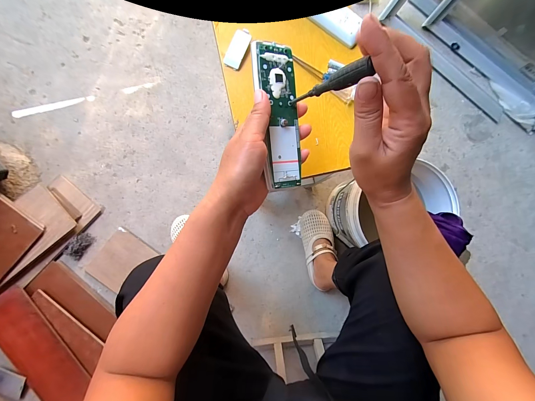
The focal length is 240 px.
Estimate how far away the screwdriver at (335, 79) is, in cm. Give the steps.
Opposite edges: (289, 105), (372, 64)
Actual span across the view ≈ 8.5 cm
Apparent span = √((372 − 289)² + (105 − 64)²) = 93 px
Depth = focal length × actual span ÷ apparent span = 240 × 8.5 ÷ 93 = 21.9 cm
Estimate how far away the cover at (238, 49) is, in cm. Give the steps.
Opposite edges: (246, 29), (229, 67)
Actual span across the view ≈ 6.6 cm
Apparent span = √((246 − 229)² + (67 − 29)²) = 42 px
Depth = focal length × actual span ÷ apparent span = 240 × 6.6 ÷ 42 = 37.7 cm
